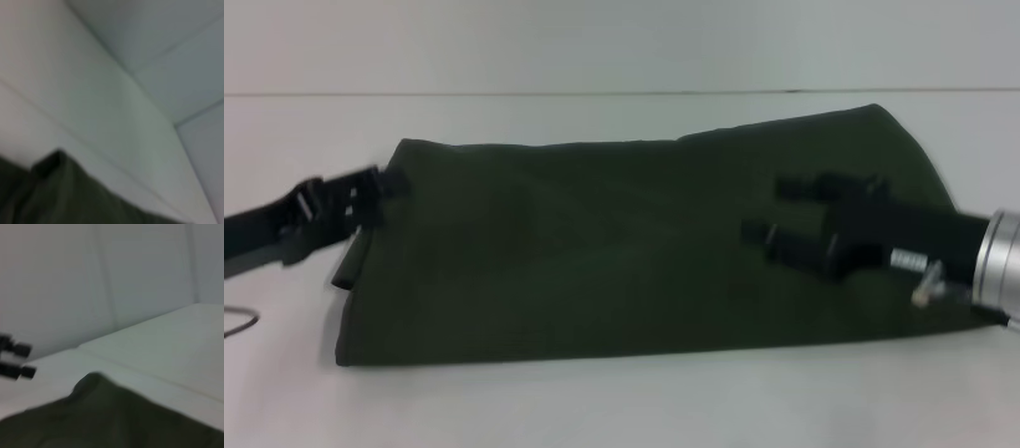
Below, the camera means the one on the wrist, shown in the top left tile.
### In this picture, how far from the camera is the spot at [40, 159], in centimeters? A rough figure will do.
roughly 31 centimeters

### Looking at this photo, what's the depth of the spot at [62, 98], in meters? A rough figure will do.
roughly 0.43 meters

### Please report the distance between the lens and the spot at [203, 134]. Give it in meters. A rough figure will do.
roughly 1.11 meters

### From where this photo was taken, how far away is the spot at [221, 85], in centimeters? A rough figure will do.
roughly 107 centimeters

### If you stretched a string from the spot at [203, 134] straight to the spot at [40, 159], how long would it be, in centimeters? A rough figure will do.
roughly 91 centimeters

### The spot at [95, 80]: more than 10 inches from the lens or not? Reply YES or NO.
YES

